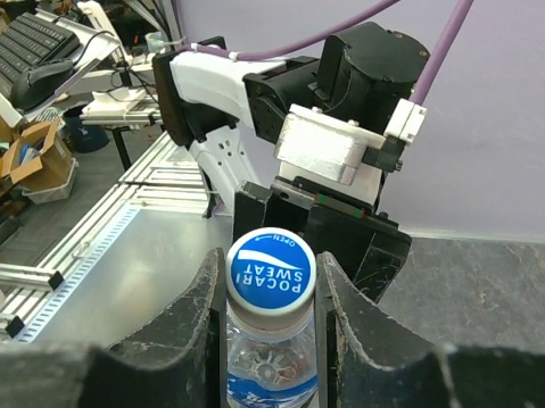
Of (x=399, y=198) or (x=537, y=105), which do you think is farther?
(x=399, y=198)

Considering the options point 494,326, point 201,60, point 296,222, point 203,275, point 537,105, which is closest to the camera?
point 203,275

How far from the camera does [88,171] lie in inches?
112.67

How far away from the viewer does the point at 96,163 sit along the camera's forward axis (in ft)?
9.616

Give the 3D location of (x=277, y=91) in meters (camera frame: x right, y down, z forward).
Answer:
(0.004, -0.089, 0.354)

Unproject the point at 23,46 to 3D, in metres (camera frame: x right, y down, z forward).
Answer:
(-0.416, -0.264, 0.749)

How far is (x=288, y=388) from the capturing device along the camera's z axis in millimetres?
172

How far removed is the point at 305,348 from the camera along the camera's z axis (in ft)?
0.537

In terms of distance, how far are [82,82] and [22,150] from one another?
2.090m

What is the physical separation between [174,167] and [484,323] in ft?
2.601

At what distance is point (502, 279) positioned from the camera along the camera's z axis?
0.697m

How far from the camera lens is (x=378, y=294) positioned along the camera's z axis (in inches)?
10.33

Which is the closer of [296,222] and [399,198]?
[296,222]

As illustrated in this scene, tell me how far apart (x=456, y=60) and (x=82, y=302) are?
74.5 centimetres

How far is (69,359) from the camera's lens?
0.037 metres

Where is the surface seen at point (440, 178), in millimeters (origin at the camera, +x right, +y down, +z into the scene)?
(307, -46, 806)

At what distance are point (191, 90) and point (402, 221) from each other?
1.776ft

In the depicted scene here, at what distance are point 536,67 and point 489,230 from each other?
0.313 meters

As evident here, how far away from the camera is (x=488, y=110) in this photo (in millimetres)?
709

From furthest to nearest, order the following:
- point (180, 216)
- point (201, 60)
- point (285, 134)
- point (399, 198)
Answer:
1. point (180, 216)
2. point (399, 198)
3. point (201, 60)
4. point (285, 134)

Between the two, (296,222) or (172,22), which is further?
(172,22)

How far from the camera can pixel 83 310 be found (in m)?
0.773

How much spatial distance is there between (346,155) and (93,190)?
2674 mm
